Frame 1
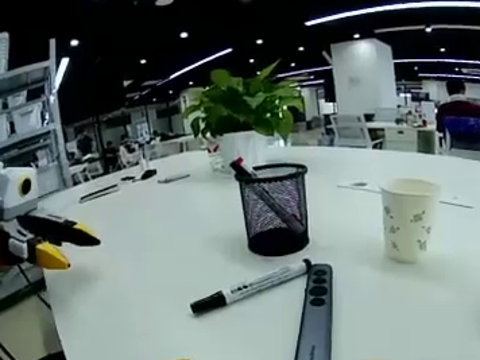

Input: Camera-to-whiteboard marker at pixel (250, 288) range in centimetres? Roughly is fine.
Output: 26
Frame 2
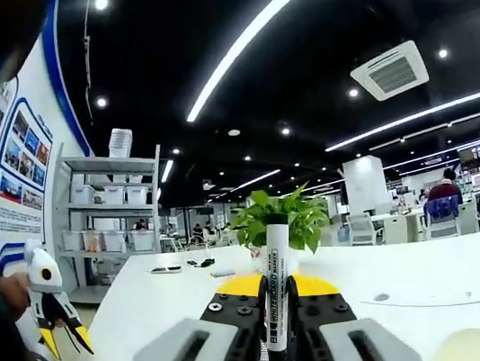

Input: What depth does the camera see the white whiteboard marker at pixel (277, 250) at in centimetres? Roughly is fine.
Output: 11
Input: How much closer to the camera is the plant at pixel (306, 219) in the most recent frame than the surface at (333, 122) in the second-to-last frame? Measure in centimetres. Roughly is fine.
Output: 275
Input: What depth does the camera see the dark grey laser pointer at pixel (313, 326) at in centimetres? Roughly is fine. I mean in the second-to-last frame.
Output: 18
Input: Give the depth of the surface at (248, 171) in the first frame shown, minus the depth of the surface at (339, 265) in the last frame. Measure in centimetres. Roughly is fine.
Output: -26
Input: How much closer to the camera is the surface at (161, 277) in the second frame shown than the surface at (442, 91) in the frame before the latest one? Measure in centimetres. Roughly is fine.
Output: 423
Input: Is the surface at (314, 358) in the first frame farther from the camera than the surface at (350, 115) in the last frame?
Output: No
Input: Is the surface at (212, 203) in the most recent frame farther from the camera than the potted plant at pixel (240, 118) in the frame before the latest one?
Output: Yes
